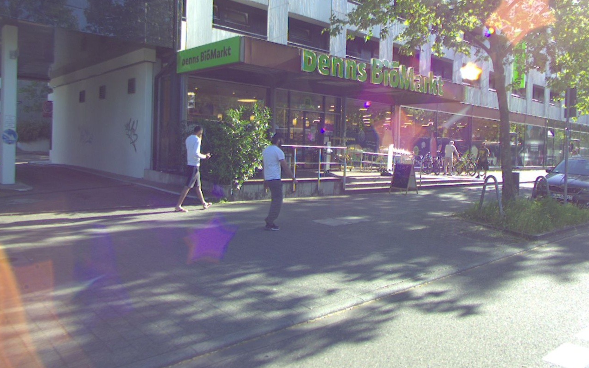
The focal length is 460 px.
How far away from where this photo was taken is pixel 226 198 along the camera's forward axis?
11433mm

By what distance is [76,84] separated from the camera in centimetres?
1970

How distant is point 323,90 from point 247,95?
3386 mm

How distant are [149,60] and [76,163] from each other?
7.75 m

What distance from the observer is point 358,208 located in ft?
35.6

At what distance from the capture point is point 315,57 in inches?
530

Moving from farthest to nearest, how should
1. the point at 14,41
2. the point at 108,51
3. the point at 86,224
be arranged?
the point at 108,51
the point at 14,41
the point at 86,224

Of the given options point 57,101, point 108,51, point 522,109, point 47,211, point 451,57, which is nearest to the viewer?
point 47,211

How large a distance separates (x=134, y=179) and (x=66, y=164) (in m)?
7.05

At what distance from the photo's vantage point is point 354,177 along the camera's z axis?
52.0ft

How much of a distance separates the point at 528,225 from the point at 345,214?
3.47 metres

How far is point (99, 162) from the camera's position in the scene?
702 inches

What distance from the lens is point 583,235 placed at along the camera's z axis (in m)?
9.02

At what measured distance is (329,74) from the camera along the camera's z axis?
1411 centimetres

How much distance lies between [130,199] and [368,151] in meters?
13.0

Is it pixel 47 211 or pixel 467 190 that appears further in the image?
pixel 467 190

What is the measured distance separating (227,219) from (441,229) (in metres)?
3.98

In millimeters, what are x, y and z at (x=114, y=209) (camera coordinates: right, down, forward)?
(-3697, 496, 9335)

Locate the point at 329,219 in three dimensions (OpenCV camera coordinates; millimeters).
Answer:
(681, 672, 9363)

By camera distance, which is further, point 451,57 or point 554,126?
point 554,126

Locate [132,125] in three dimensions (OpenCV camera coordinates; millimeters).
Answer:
(-5575, -1930, 15454)

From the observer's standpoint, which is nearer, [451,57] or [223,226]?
[223,226]

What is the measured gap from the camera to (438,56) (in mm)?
31283
